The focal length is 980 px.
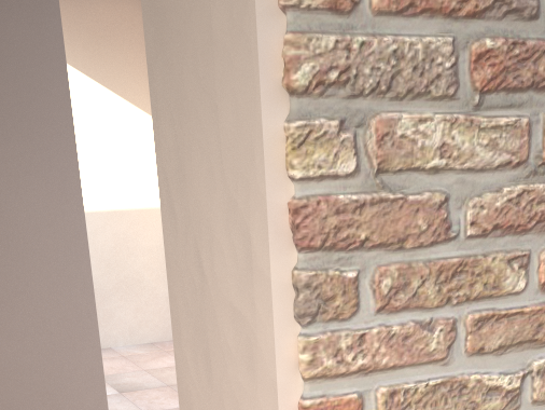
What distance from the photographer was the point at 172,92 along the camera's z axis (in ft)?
4.46

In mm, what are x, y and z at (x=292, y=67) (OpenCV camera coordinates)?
(23, -135, 1097)

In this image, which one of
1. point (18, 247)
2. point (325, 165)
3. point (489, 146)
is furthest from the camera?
point (18, 247)

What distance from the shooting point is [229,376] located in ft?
4.14

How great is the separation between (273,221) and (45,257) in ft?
9.66

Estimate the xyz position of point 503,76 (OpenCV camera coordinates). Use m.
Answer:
(0.27, -0.15, 1.20)

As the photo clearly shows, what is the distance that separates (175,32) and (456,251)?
1.44ft

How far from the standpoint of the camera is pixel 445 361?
47.3 inches

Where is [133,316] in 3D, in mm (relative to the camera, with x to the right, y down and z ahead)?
(-986, 772, 7081)

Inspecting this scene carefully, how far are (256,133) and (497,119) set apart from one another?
0.29 m

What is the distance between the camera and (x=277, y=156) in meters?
1.11

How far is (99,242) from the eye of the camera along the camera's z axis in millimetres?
6980

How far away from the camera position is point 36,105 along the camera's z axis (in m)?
3.90

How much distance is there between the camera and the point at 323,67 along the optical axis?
1.11 m

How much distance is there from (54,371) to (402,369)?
2.97 metres

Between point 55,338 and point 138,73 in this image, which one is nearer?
point 55,338

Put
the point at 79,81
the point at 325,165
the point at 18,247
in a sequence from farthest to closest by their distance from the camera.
1. the point at 79,81
2. the point at 18,247
3. the point at 325,165

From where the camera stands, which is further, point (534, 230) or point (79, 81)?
point (79, 81)

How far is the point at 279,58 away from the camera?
1.11 metres

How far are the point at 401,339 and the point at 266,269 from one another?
0.61 ft

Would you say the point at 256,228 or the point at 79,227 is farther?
the point at 79,227

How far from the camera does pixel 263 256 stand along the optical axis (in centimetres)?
113

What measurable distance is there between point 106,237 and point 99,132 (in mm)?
670
